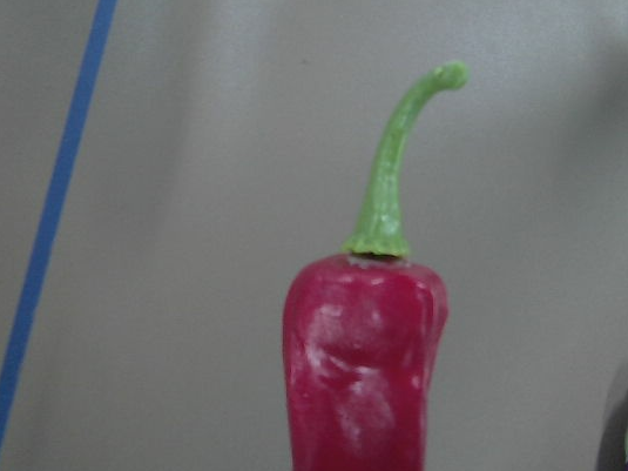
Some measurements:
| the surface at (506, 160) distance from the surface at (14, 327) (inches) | 12.4 |
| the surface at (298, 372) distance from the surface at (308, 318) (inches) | 0.5 |
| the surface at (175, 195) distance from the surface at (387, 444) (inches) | 9.3 |
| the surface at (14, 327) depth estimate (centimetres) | 30.1 |
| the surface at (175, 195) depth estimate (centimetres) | 32.0 |
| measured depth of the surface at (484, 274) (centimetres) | 35.2 |
